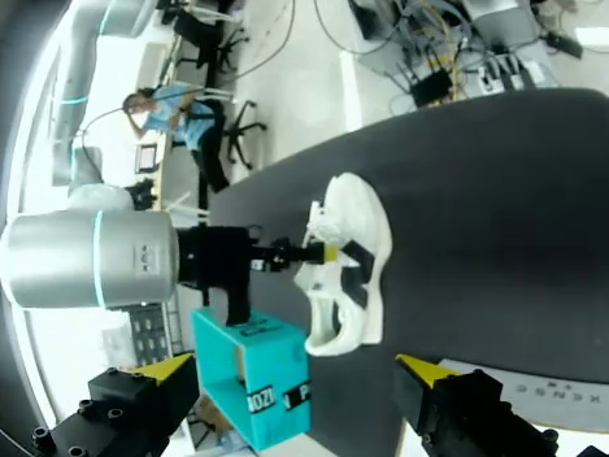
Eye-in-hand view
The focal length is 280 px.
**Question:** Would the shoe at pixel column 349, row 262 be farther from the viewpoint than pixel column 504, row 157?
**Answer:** Yes

